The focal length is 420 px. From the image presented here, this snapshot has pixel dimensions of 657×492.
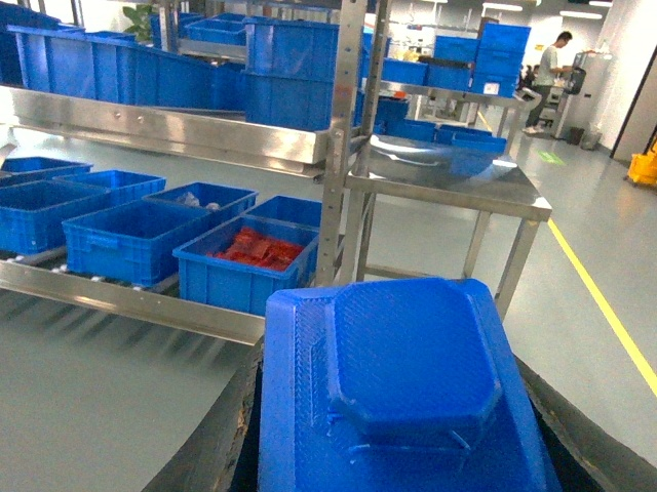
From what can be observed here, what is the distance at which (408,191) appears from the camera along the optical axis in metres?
1.122

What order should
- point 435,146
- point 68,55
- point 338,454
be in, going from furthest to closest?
point 435,146, point 68,55, point 338,454

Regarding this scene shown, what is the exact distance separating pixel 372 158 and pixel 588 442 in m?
1.316

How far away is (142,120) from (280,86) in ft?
1.746

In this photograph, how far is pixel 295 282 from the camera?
49.12 inches

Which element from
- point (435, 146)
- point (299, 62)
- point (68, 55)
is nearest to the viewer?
point (68, 55)

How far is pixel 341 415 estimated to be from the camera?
0.211 ft

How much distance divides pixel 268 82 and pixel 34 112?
2.208ft

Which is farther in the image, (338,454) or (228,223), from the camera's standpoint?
(228,223)

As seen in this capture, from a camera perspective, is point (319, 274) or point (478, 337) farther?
point (319, 274)

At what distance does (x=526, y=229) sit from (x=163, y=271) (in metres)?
1.111

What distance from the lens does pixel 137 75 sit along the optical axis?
1066mm

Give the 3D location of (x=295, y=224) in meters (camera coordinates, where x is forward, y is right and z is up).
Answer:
(1.631, -0.168, 0.122)

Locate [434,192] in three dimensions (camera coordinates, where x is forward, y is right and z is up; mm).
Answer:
(1114, 259, 172)

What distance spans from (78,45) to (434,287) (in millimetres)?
1282

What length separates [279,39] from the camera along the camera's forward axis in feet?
4.400

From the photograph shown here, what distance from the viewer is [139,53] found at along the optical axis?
41.59 inches

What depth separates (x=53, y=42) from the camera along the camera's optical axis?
3.432ft

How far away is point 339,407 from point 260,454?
0.016 m

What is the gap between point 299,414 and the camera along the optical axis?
0.067m

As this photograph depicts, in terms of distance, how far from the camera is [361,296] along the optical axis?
2.88 inches

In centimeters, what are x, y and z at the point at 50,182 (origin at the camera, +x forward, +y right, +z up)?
(171.3, -119.0, 30.4)

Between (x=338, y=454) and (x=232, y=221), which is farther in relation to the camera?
(x=232, y=221)
